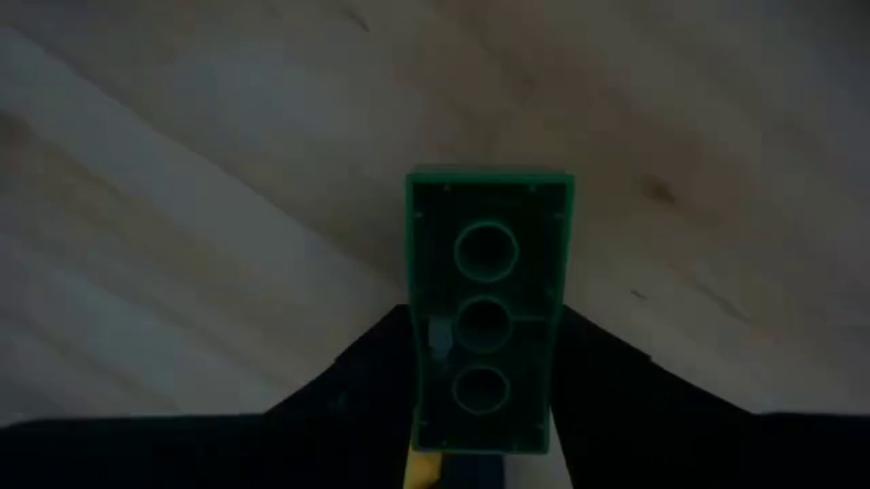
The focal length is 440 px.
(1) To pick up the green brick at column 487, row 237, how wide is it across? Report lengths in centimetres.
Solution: 3.0 centimetres
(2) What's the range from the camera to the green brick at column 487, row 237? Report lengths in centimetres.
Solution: 8.9 centimetres
